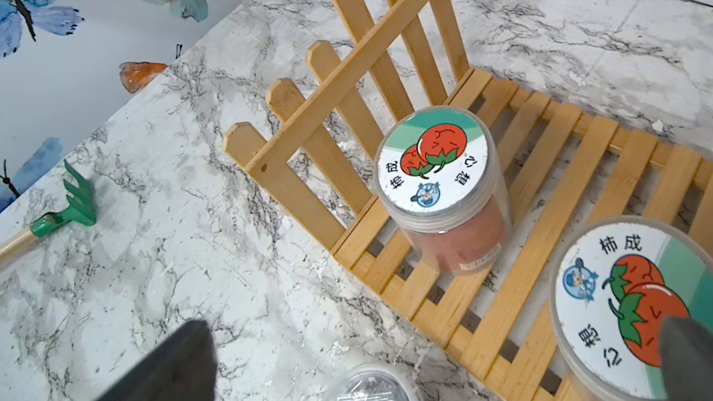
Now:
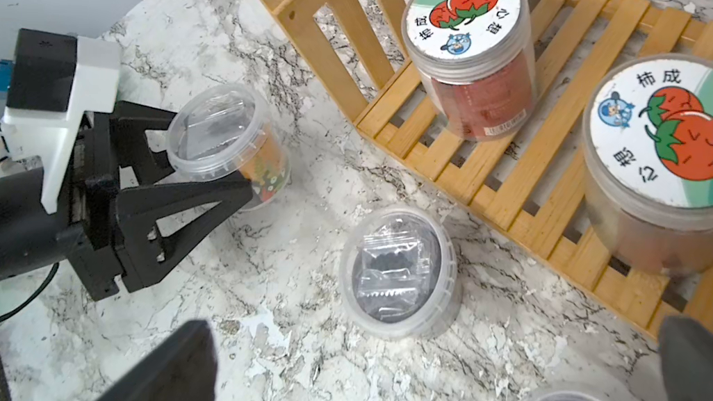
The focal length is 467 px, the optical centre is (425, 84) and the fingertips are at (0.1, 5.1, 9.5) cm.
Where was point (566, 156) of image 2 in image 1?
[541, 291]
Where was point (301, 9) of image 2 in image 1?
[273, 160]
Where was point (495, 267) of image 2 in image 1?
out of view
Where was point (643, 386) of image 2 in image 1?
out of view
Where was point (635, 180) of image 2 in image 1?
[600, 364]
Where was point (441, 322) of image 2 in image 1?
out of view
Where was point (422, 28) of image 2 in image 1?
[393, 175]
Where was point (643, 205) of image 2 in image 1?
[609, 393]
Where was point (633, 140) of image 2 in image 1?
[597, 316]
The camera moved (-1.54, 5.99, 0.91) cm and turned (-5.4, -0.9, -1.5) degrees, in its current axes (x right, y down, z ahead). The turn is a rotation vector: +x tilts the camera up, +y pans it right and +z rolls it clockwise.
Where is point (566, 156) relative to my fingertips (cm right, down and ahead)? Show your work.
Match in image 1: (541, 291)
Lens distortion: small, but non-square pixels can throw off triangulation
Estimated depth ≈ 33.1 cm
Right of the camera ≈ 10.0 cm
Down from the camera ≈ 4.7 cm
Offset = (right, down, depth) - fingertips = (10.0, 4.7, 33.1) - (0.1, 5.1, 9.5) = (9.9, -0.4, 23.6) cm
Between the fingers? no
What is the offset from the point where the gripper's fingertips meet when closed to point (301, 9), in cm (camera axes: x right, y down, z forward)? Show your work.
Match in image 1: (273, 160)
Lens distortion: small, but non-square pixels can throw off triangulation
Estimated depth ≈ 30.0 cm
Right of the camera ≈ -8.0 cm
Down from the camera ≈ -4.5 cm
Offset = (right, down, depth) - fingertips = (-8.0, -4.5, 30.0) - (0.1, 5.1, 9.5) = (-8.1, -9.6, 20.5) cm
Between the fingers? no
